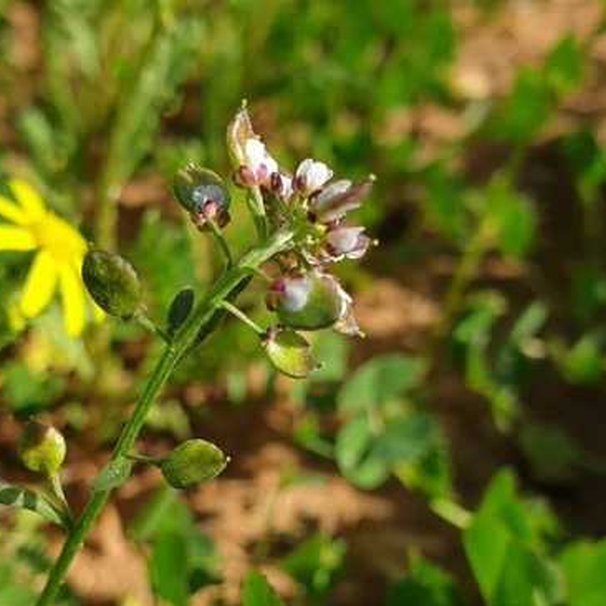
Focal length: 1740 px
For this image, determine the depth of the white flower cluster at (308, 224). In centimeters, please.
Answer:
Approx. 14.9cm.
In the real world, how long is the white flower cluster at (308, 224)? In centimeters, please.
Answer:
Approx. 2.1cm.
